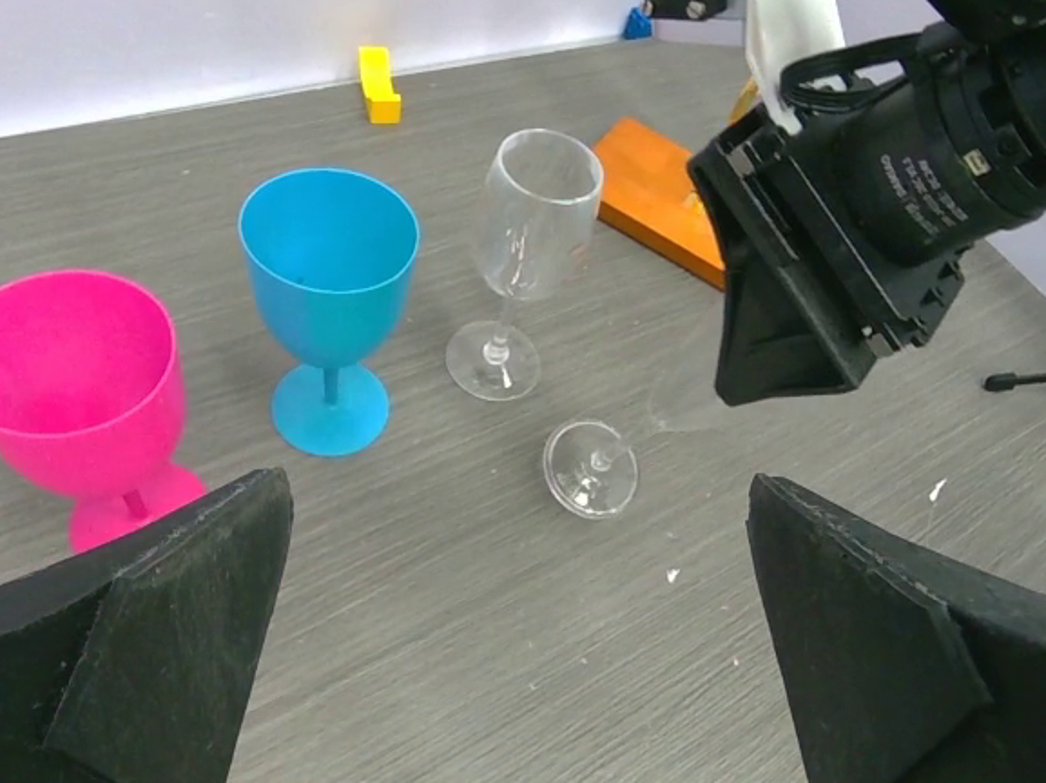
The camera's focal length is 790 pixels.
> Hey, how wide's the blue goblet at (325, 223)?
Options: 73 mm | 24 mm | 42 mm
73 mm
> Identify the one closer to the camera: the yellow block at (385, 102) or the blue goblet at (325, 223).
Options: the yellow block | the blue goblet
the blue goblet
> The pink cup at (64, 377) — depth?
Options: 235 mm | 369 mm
369 mm
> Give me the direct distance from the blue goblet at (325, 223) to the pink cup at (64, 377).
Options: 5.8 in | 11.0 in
5.8 in
